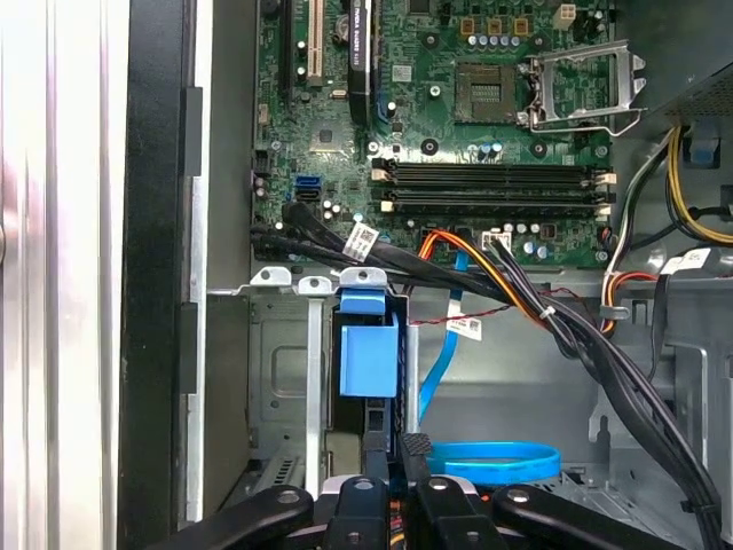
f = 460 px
Q: From the camera, how far is the spot at pixel (512, 325)?
A: 0.329 m.
Q: Can you tell how far the spot at pixel (258, 486) is from the camera?
A: I'd estimate 0.271 m.
Q: Looking at this photo, what's the depth of the motherboard seen at (458, 115)?
A: 0.314 m, roughly.
